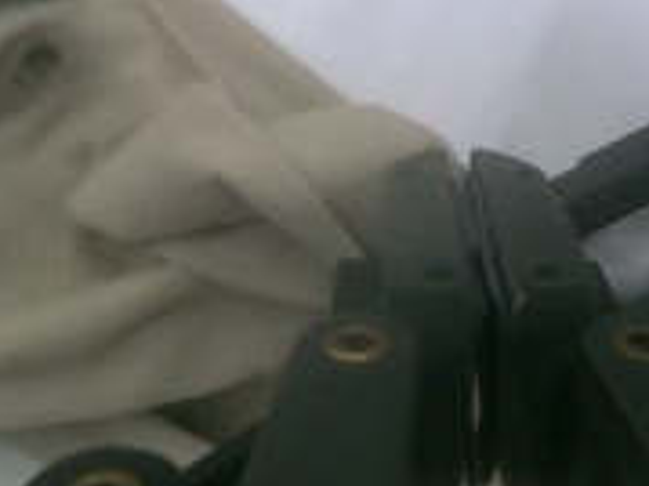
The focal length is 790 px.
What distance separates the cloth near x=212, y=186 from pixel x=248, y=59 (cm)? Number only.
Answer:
10.4
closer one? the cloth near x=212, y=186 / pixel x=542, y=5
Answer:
cloth near x=212, y=186
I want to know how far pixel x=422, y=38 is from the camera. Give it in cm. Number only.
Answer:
22.1
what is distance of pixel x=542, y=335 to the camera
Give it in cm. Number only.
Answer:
7.4
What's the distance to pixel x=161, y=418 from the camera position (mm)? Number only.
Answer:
170
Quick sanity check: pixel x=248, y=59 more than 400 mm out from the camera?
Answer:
No.
